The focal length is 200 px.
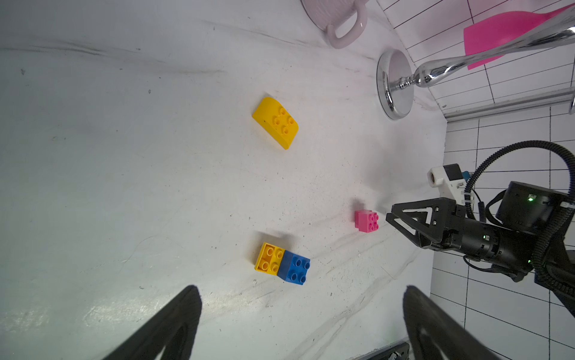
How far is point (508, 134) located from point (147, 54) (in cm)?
94.8

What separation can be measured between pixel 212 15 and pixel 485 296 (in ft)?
2.999

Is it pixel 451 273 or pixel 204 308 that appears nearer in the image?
pixel 204 308

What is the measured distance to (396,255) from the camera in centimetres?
53.7

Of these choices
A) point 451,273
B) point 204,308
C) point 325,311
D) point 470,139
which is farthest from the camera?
point 470,139

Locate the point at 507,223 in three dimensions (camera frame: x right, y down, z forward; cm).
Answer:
(29.6, 5.7, 28.6)

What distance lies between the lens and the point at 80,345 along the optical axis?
0.532 feet

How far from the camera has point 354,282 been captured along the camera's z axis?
41.2 cm

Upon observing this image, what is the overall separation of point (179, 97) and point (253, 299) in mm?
239

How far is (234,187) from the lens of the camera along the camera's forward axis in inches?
9.62

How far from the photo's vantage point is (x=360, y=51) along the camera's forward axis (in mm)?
416

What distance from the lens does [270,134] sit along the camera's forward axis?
274 mm

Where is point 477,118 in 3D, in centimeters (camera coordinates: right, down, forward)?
(64.2, -20.9, 72.2)

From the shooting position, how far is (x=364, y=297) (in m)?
0.436

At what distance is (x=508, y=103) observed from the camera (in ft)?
2.077

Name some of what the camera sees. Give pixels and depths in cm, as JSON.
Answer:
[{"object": "loose yellow brick", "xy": [275, 122], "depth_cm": 26.3}]

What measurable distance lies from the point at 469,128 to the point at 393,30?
0.477 meters

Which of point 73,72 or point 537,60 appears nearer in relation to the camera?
point 73,72
